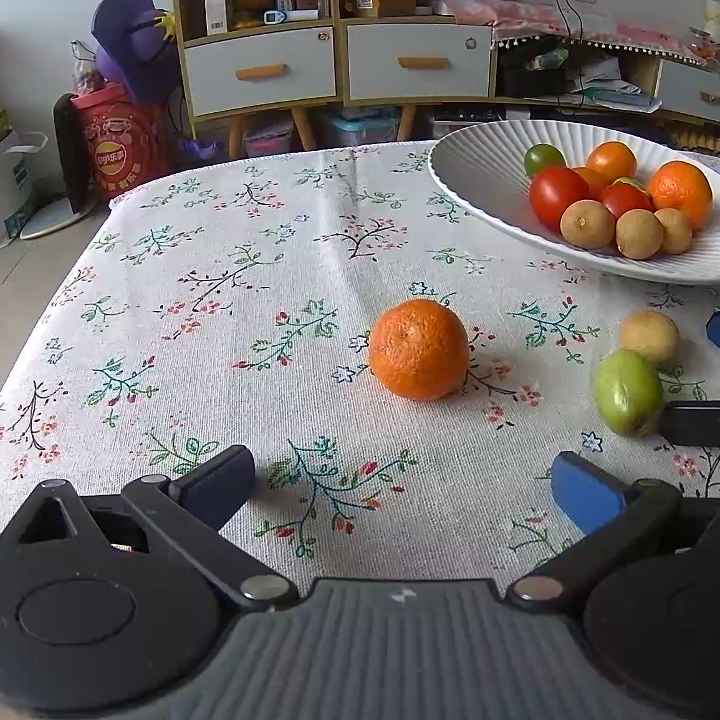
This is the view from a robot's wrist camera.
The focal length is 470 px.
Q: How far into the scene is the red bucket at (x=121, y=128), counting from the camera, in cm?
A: The camera is 94.4 cm from the red bucket at (x=121, y=128).
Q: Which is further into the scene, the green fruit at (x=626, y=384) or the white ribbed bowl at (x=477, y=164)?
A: The more distant is the white ribbed bowl.
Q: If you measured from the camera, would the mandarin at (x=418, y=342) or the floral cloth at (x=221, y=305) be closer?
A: Pretty sure it's the mandarin.
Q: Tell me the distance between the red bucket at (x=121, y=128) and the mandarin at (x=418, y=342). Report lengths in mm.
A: My estimate is 1213 mm.
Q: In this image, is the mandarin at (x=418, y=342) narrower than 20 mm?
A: No
